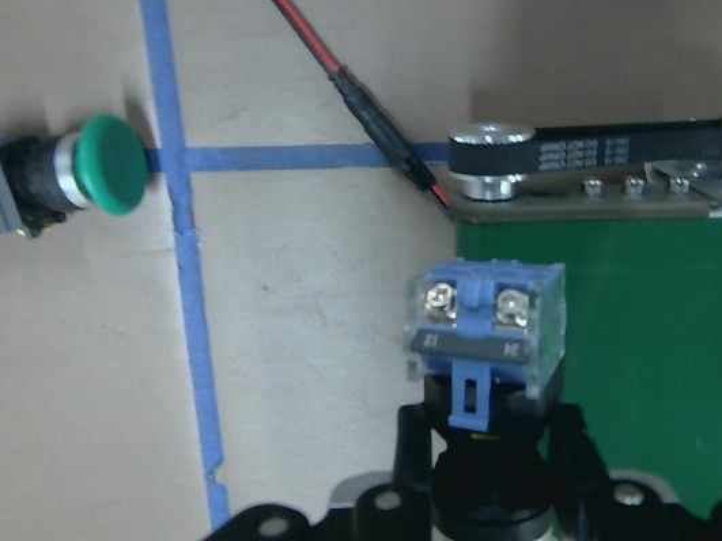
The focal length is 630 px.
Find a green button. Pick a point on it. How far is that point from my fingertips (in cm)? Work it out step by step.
Where the fingertips would meet: at (487, 443), depth ~ 16.0 cm
Green button: at (110, 170), depth ~ 23.2 cm
Forward = object depth - fingertip depth = 23.2 - 16.0 = 7.2 cm
Right of the fingertips ~ -13.3 cm
Down from the fingertips ~ -7.5 cm
Straight-line distance = sqrt(forward**2 + right**2 + down**2) = sqrt(7.2**2 + (-13.3)**2 + (-7.5)**2) = 16.9 cm
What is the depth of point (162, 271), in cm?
27.3
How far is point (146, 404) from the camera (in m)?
0.29
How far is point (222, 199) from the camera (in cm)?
26.5
